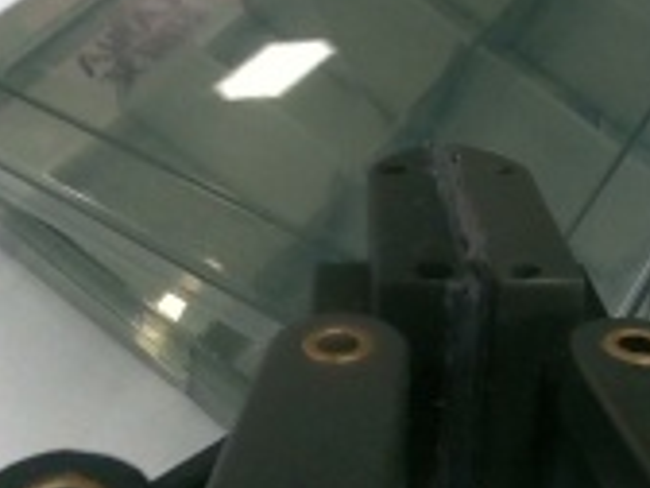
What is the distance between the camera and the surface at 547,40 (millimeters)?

230 mm

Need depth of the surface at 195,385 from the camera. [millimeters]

175 mm

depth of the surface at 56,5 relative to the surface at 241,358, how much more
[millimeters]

25 mm

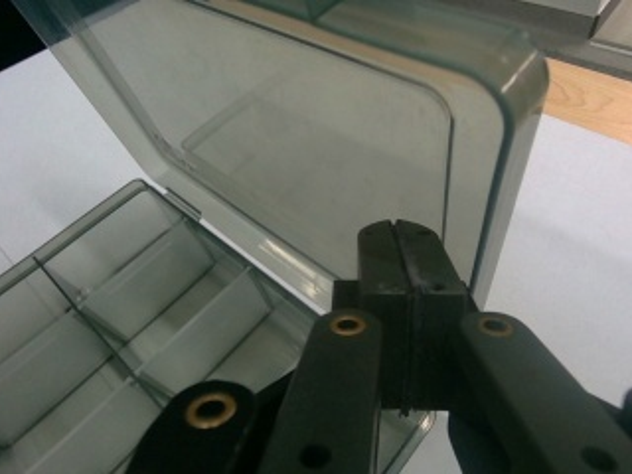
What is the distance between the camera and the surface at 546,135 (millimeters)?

272 mm

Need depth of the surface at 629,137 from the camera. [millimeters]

282 mm

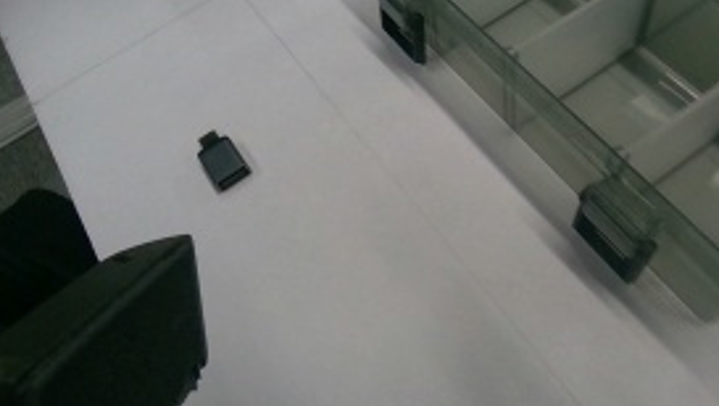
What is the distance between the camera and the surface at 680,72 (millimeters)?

201 mm

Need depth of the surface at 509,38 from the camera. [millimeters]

232 mm

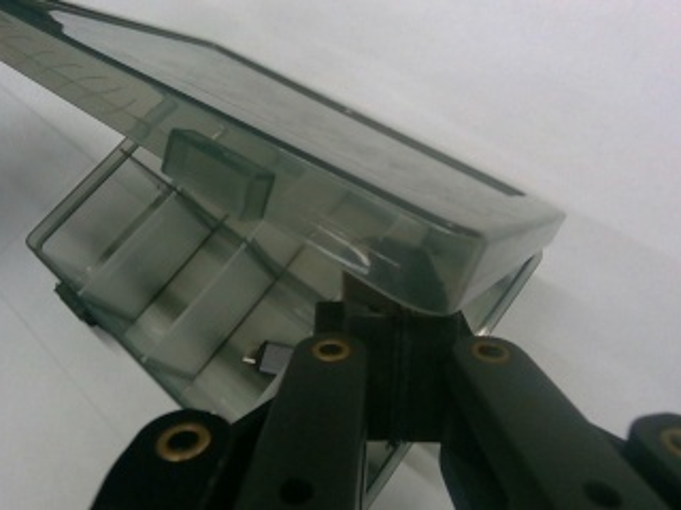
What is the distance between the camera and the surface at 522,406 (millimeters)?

60 mm

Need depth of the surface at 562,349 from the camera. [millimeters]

193 mm

